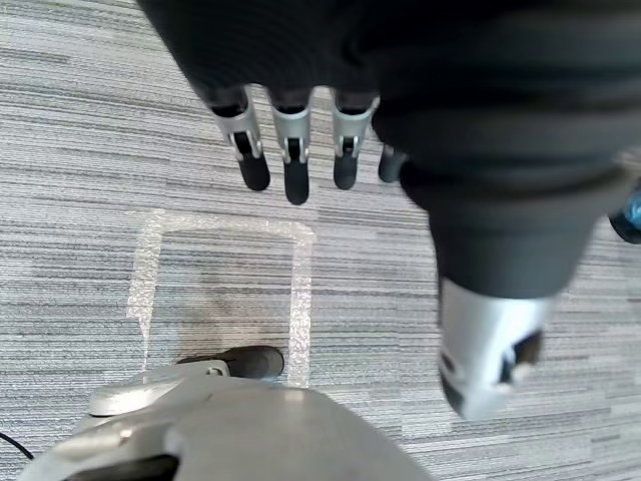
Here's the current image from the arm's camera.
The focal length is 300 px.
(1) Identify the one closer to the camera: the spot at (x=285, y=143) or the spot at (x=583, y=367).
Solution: spot at (x=285, y=143)
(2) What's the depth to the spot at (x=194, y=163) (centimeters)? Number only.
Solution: 57.4
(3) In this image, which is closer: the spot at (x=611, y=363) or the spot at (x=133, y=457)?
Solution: spot at (x=133, y=457)
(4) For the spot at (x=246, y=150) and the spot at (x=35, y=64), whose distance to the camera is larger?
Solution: spot at (x=35, y=64)
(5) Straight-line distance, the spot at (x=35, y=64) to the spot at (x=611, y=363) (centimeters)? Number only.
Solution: 138.5
